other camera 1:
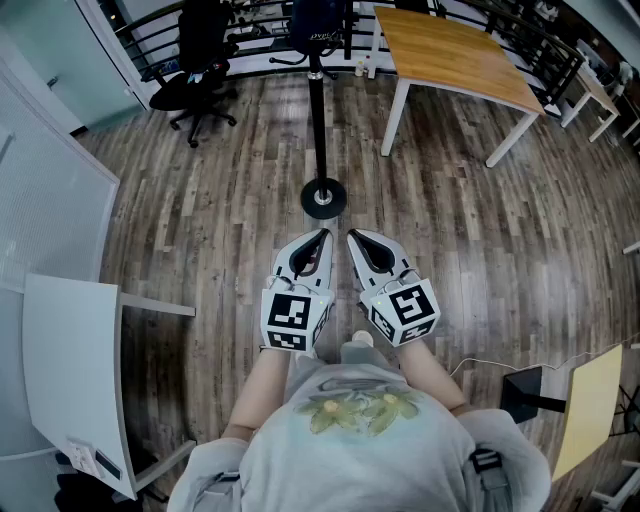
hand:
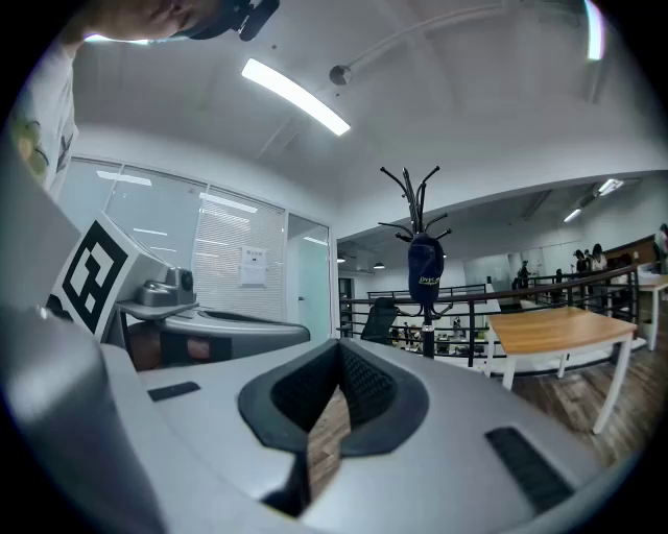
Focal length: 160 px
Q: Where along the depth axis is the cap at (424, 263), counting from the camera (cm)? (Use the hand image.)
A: 55
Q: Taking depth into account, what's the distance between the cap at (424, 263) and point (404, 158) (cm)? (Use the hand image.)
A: 249
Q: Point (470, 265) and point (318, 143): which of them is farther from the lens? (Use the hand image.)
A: point (470, 265)
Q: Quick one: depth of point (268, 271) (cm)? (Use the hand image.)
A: 197
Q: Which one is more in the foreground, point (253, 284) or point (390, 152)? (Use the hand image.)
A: point (253, 284)
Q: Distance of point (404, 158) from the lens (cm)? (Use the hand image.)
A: 219
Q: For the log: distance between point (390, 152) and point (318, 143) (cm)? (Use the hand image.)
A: 125
